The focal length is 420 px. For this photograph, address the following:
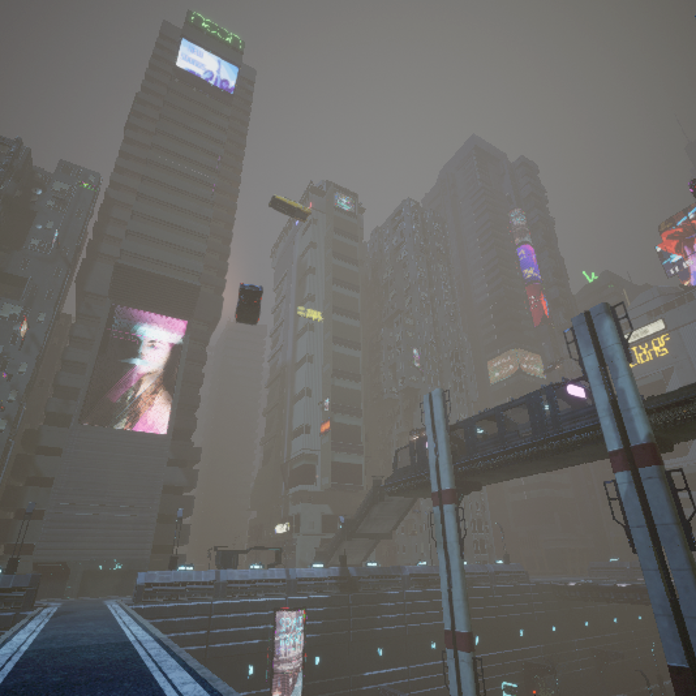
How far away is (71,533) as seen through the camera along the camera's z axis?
124 feet

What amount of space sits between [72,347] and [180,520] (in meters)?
25.6

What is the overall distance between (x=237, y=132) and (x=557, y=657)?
8933cm

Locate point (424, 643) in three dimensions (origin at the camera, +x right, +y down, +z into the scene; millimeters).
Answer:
(7266, 27958, 37972)

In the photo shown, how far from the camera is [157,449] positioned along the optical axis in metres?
44.2

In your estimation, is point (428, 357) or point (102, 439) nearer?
point (102, 439)

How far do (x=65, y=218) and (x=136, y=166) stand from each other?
1479 centimetres

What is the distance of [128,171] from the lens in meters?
61.1

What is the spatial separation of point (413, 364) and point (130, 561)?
50.9 m

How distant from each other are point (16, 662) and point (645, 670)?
6945 cm

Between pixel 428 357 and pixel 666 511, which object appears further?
pixel 428 357

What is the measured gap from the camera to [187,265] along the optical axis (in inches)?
2045

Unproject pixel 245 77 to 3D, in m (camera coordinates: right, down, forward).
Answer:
(-19.24, -51.12, 82.25)

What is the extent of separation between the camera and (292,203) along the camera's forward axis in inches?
1773

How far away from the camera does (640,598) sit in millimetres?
39909

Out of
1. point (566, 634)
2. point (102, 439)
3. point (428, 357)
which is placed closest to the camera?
point (102, 439)

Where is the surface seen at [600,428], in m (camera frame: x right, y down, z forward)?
(14.16, 4.53, 22.78)

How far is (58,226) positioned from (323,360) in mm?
39132

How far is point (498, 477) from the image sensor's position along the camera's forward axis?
104 ft

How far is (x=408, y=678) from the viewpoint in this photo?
35907 mm

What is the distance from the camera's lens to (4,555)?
37.3 metres

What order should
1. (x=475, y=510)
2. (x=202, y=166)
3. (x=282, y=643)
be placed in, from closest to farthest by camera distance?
(x=282, y=643), (x=202, y=166), (x=475, y=510)

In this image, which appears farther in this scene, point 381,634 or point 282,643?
point 381,634
